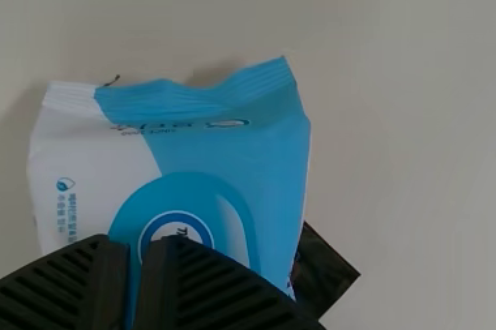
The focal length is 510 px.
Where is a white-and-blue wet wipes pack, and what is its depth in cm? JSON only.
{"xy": [144, 162], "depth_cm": 13.5}
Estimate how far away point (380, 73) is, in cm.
17.9
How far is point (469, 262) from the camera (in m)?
0.182
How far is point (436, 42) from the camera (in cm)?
17.9
